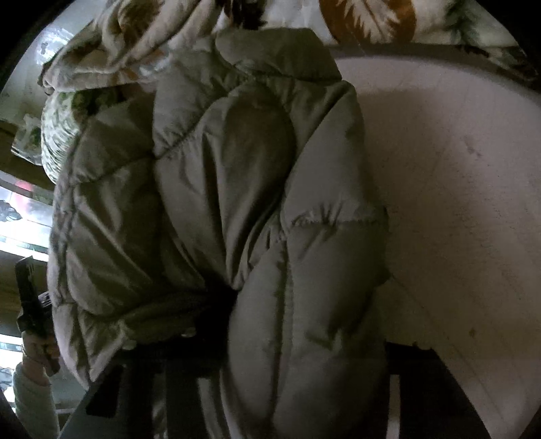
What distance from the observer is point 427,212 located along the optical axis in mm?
108

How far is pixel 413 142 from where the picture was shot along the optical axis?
0.116 metres

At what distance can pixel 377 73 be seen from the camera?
129 millimetres

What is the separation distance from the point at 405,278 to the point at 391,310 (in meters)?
0.022

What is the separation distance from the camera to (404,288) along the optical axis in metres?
0.108

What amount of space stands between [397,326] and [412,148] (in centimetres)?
12.2

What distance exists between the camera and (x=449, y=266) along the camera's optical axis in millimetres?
97

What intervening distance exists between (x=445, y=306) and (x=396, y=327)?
3.6 centimetres

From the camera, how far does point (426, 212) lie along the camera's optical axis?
108mm

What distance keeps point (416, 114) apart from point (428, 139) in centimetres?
2.5

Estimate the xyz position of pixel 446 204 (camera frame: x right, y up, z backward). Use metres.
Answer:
(0.114, 0.022, -0.103)

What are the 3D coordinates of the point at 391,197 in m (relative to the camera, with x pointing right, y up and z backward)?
(0.077, 0.026, -0.121)

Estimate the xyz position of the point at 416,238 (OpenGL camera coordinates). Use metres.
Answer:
(0.089, -0.001, -0.109)

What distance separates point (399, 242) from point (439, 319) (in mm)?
58

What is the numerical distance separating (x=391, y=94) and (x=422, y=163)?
7.0cm

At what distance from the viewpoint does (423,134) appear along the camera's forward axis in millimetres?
112

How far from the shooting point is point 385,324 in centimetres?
10.7

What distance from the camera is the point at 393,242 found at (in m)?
0.116
